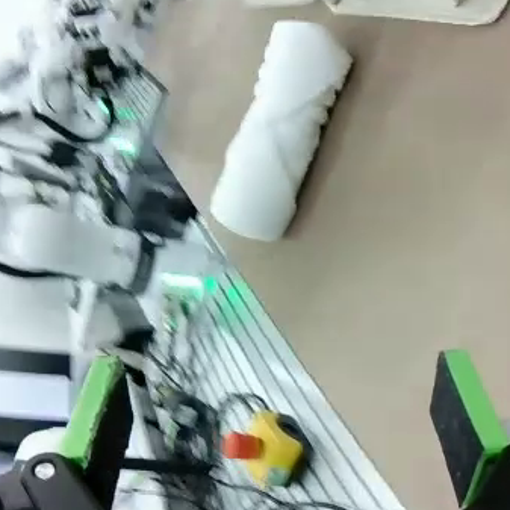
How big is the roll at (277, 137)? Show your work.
Physical size: about 21.0 cm
Opposite edges: (241, 235), (319, 27)
Size in the image = sqrt((319 - 241)^2 + (235 - 27)^2) = 222 px
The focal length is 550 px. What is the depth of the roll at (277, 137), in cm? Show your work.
Depth = focal length * physical size / size in the image = 550 * 21.0 / 222 = 52.0 cm
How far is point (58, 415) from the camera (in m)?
1.193
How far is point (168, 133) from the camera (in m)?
1.060
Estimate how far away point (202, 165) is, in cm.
84.4
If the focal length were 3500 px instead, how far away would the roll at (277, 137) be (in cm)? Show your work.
Depth = focal length * physical size / size in the image = 3500 * 21.0 / 222 = 331.1 cm
